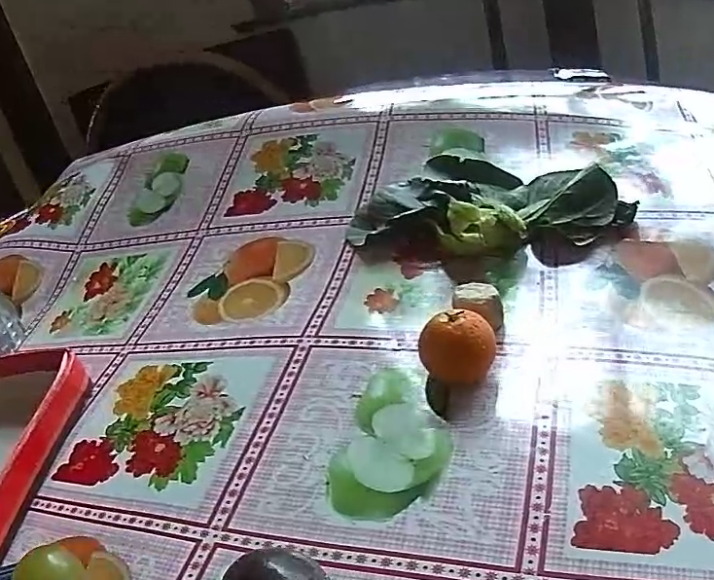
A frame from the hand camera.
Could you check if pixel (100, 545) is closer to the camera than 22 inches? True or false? True.
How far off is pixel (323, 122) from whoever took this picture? About 19.6 inches.
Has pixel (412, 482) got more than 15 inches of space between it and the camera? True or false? False.
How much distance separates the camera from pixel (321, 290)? About 14.0 inches.
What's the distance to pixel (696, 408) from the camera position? About 9.0 inches.
